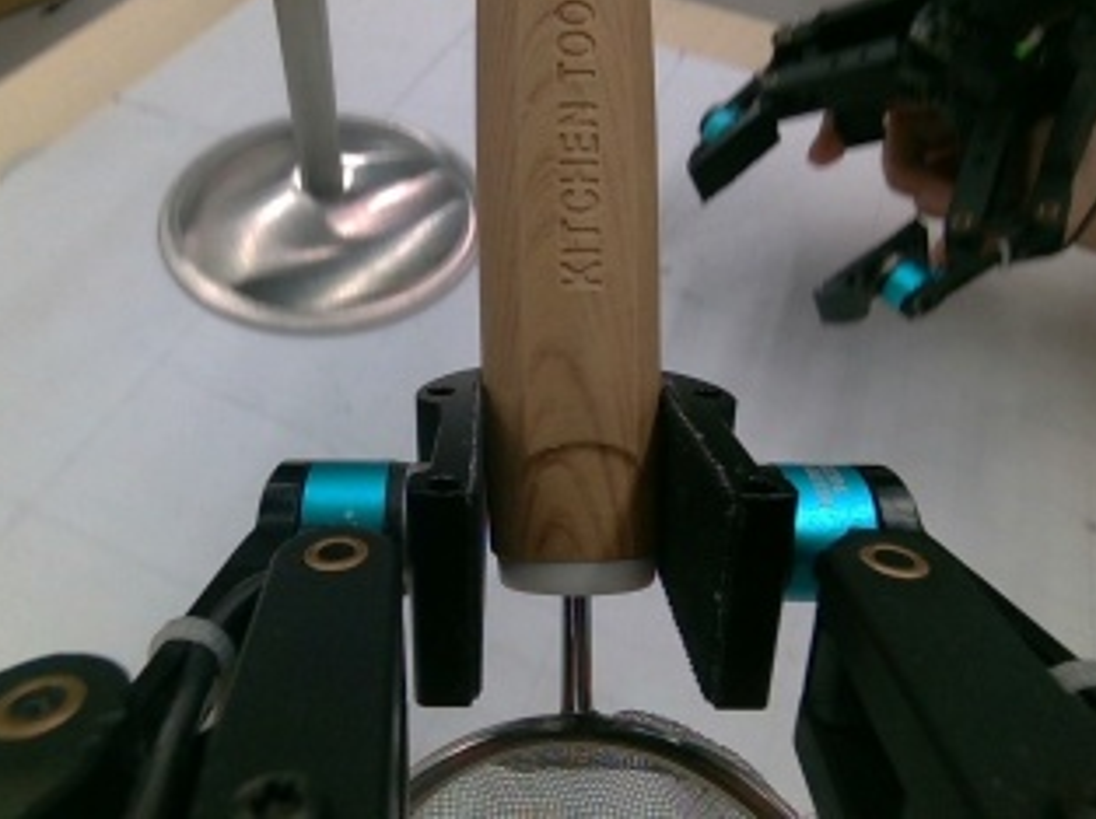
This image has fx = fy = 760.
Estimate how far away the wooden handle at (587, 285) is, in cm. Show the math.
Physical size ≈ 2.1 cm
Edge pixels: (482, 288), (657, 284)
Size in the image = √((657 − 482)² + (288 − 284)²) = 175 px
Distance = focal length × physical size ÷ size in the image = 760 × 2.1 ÷ 175 = 9.1 cm
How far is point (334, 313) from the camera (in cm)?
31.5
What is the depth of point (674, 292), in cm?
34.2
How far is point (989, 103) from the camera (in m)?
0.250
